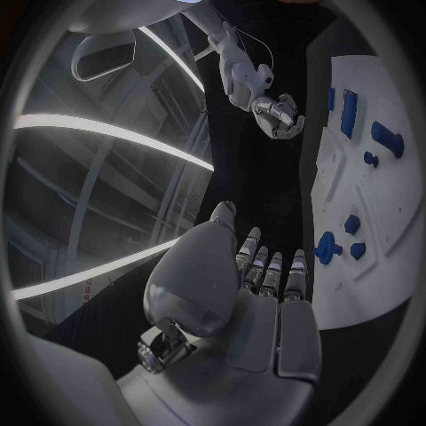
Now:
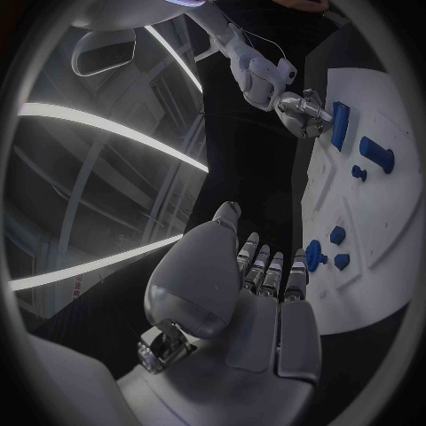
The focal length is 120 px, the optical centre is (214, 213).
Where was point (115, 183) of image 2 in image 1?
[121, 187]
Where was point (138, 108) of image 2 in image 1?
[140, 112]
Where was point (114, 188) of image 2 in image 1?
[120, 192]
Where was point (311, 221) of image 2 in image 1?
[322, 212]
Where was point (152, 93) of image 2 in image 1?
[153, 96]
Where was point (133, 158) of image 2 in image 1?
[138, 161]
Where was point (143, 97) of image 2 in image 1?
[145, 100]
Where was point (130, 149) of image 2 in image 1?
[135, 153]
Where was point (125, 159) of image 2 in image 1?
[130, 163]
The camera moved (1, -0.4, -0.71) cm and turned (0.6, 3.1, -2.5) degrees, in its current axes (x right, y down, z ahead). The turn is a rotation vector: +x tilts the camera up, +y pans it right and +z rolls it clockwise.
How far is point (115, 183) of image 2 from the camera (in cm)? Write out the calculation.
In image 1: (121, 187)
Lens distortion: too large to triangulate
Depth by eye ~ 188.3 cm
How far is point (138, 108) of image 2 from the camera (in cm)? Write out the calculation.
In image 1: (140, 112)
Lens distortion: too large to triangulate
Depth by eye ~ 195.1 cm
